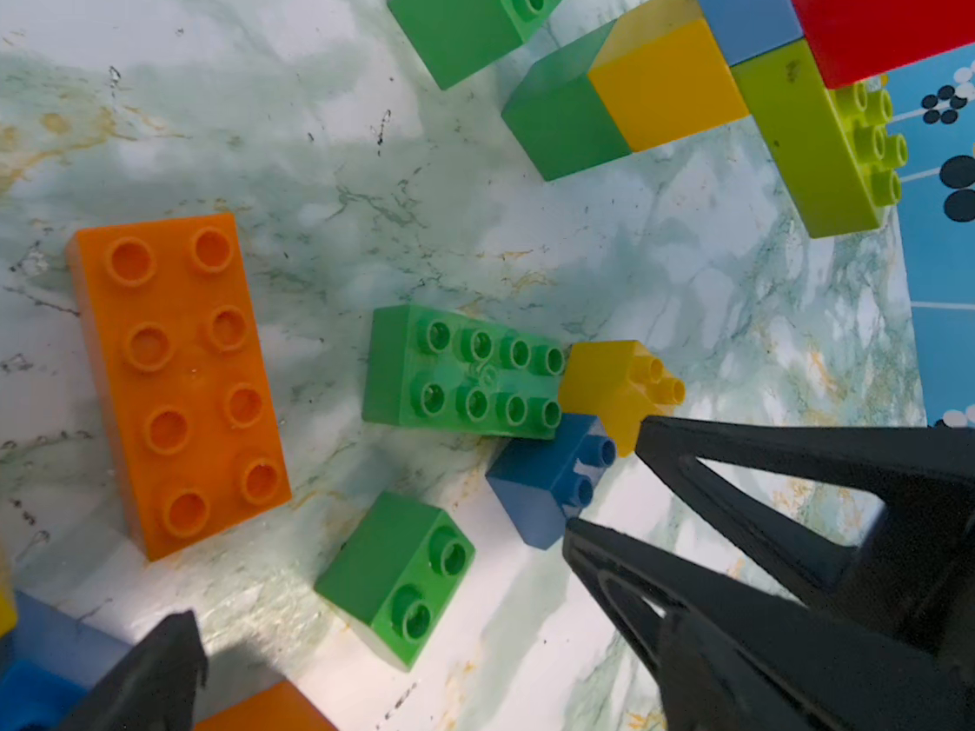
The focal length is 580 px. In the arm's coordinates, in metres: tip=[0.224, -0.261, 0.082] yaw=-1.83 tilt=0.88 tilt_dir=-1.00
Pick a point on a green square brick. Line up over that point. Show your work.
Green square brick: pixel (400, 566)
Spot straight below the gripper: (245, 558)
Error right in the image ≈ 0.028 m
Error up in the image ≈ -0.001 m
Image right, in the arm's axes = (cos(yaw), sin(yaw)) = (cos(-1.83), sin(-1.83)) = (-0.256, -0.967)
Image up, in the arm's axes = (-sin(yaw), cos(yaw)) = (0.967, -0.256)
Move = error right × image right + error up × image up = 0.028 × (-0.256, -0.967) + (-0.001) × (0.967, -0.256) = (-0.008, -0.027) m
Goal = tip + move = (0.224, -0.261) + (-0.008, -0.027) = (0.216, -0.288) m
Length of the move = √((-0.008)² + (-0.027)²) = 0.028 m
Already lined up (within 0.02 m)? 0.028 ≥ 0.02, so no
